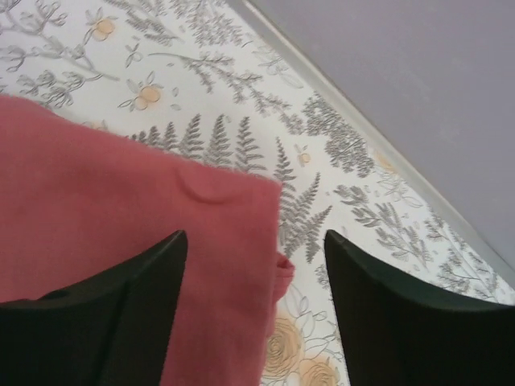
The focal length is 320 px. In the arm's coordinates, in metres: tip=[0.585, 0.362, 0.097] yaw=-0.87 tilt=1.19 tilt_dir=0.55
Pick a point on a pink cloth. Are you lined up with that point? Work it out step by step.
Pink cloth: pixel (90, 197)
Going straight down, the gripper lands at: (231, 247)
Gap right in the picture ≈ -0.079 m
Gap up in the picture ≈ 0.023 m
Picture right, in the arm's axes = (cos(yaw), sin(yaw)) = (cos(-0.87), sin(-0.87)) = (0.645, -0.764)
Picture up, in the arm's axes = (-sin(yaw), cos(yaw)) = (0.764, 0.645)
Move = gap right × picture right + gap up × picture up = -0.079 × (0.645, -0.764) + 0.023 × (0.764, 0.645) = (-0.033, 0.075) m
Target = tip + move = (0.585, 0.362) + (-0.033, 0.075) = (0.552, 0.437) m
Length of the move = √((-0.033)² + 0.075²) = 0.082 m
Lined up (within 0.02 m)? 0.082 ≥ 0.02, so no
